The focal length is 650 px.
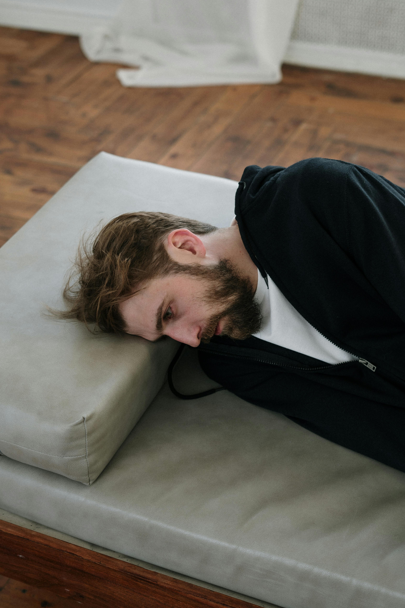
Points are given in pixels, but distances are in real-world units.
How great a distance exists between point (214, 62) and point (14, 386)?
2657 mm

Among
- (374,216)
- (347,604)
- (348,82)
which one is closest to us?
(347,604)

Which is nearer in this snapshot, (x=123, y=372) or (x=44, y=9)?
(x=123, y=372)

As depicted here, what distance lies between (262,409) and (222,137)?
5.90 ft

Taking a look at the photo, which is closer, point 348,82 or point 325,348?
point 325,348

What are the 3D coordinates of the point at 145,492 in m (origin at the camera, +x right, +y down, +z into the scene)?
(-0.10, 0.32, 1.12)

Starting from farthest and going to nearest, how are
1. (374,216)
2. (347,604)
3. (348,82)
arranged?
(348,82)
(374,216)
(347,604)

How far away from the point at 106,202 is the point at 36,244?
0.21 meters

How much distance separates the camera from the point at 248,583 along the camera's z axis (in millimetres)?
1061

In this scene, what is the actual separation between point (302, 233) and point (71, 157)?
1.74 metres

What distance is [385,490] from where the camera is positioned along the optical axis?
1.15 m

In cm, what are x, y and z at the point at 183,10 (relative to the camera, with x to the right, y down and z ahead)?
(-10, -150, 336)

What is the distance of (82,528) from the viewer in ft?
3.71

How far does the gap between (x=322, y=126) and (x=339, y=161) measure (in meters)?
1.68

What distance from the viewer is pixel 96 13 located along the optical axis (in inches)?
144

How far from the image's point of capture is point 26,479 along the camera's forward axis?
1.14 meters

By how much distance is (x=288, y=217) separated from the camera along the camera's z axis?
1.28 metres

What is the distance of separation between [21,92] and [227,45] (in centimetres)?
108

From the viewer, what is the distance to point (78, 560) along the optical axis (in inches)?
45.2

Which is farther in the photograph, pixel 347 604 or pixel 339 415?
pixel 339 415

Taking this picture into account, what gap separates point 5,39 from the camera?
12.4ft

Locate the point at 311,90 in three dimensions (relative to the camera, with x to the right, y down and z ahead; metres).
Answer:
(0.53, -1.04, 3.19)

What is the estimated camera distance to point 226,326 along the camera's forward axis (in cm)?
129
